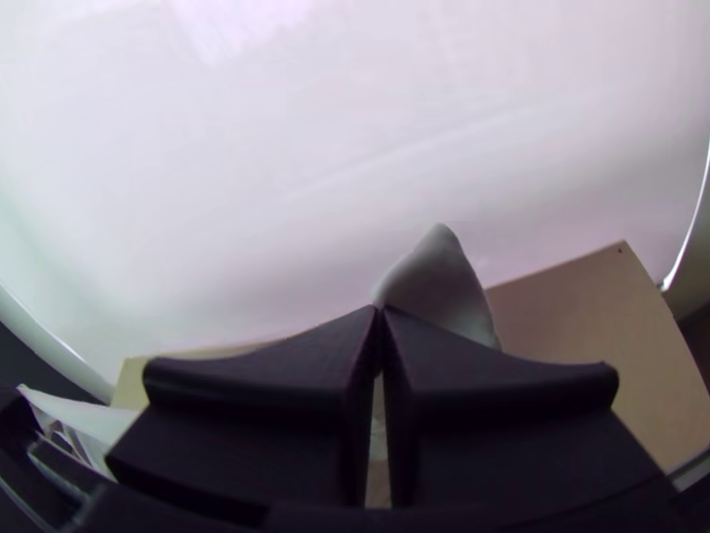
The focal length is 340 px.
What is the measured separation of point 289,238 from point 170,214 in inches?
7.46

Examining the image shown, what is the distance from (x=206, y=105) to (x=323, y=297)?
0.35 meters

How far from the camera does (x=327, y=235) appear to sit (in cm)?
47.5

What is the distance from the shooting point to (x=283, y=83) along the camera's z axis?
0.32 meters

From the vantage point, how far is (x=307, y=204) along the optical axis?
0.44 meters

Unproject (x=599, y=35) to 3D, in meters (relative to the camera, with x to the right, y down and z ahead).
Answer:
(0.287, -0.266, 0.250)

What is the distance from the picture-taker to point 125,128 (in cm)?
35.0

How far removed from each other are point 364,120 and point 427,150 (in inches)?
3.32

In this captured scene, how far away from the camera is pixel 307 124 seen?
360 mm

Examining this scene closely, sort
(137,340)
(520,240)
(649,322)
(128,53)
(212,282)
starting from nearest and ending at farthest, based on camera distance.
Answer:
(128,53) → (649,322) → (520,240) → (212,282) → (137,340)

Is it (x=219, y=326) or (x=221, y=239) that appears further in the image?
(x=219, y=326)

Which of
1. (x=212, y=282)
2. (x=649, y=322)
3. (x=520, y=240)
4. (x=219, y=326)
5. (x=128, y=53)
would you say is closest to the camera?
(x=128, y=53)

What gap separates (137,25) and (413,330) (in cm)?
43.1

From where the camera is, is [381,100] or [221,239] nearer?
[381,100]

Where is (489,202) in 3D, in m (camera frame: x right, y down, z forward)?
(0.183, -0.084, 0.430)

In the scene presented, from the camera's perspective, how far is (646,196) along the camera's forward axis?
40.9cm

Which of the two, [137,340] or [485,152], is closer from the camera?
[485,152]

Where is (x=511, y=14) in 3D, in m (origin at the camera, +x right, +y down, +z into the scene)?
(0.162, -0.262, 0.254)

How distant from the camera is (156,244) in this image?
49.4cm

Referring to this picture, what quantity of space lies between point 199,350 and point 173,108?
544 millimetres

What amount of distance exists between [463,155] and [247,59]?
0.28 m

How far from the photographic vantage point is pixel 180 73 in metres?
0.31

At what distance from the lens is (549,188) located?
409 millimetres
